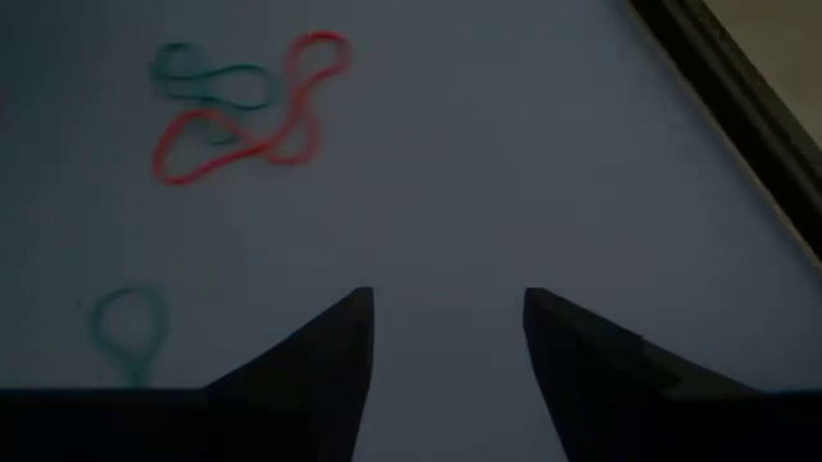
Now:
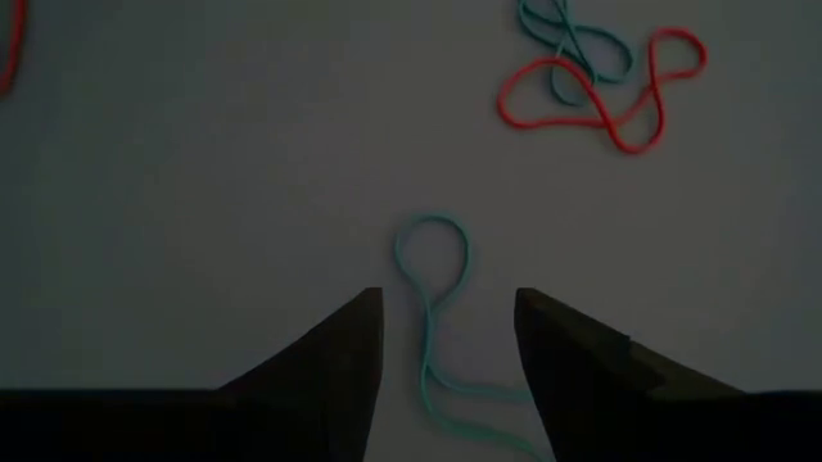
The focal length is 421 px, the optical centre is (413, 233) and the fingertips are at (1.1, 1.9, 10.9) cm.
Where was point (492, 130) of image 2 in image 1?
[157, 193]
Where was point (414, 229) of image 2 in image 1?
[108, 304]
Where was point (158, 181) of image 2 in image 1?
out of view
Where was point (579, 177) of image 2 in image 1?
[247, 203]
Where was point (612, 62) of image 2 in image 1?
[256, 88]
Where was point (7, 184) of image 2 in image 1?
out of view
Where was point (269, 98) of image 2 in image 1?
out of view
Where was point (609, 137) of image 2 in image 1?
[267, 158]
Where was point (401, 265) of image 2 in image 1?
[105, 337]
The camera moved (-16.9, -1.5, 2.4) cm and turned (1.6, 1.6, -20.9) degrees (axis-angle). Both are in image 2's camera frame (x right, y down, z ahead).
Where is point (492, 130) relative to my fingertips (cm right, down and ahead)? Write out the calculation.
In image 1: (157, 193)
Lens distortion: small
Without the rotation = (157, 193) rotated by (-1.6, -1.6, 20.9) degrees = (172, 112)
Parallax in x = 172 - 492 = -320 px
Pixels from centre = 172 - 413 = -241 px
Depth = (focal length × move right - pixels from centre × move ahead) / parallax = (421 × (-16.9) - (-241) × 2.4) / (-320) = (-7114.9 - (-578.4)) / (-320) = -6536.5 / (-320) = 20.4 cm
Right of the camera = (x - centre x) × depth / focal length = (492 - 413) × 20.4 / 421 = 3.8 cm
Down from the camera = (y - centre y) × depth / focal length = (130 - 233) × 20.4 / 421 = -5.0 cm
From the fingertips = (right, down, depth) - fingertips = (3.8, -5.0, 20.4) - (1.1, 1.9, 10.9) = (2.7, -6.9, 9.5) cm
Is that point where the fingertips would close? no
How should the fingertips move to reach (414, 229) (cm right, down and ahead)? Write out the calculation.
In image 1: (108, 304)
Lens distortion: small
Without the rotation = (108, 304) rotated by (-1.6, -1.6, 20.9) degrees = (82, 199)
Parallax in x = 82 - 414 = -332 px
Pixels from centre = 82 - 413 = -331 px
Depth = (focal length × move right - pixels from centre × move ahead) / parallax = (421 × (-16.9) - (-331) × 2.4) / (-332) = (-7114.9 - (-794.4)) / (-332) = -6320.5 / (-332) = 19.0 cm
Right of the camera = (x - centre x) × depth / focal length = (414 - 413) × 19.0 / 421 = 0.0 cm
Down from the camera = (y - centre y) × depth / focal length = (229 - 233) × 19.0 / 421 = -0.2 cm
From the fingertips = (right, down, depth) - fingertips = (0.0, -0.2, 19.0) - (1.1, 1.9, 10.9) = (-1.1, -2.1, 8.1) cm
Is that point where the fingertips would close? no
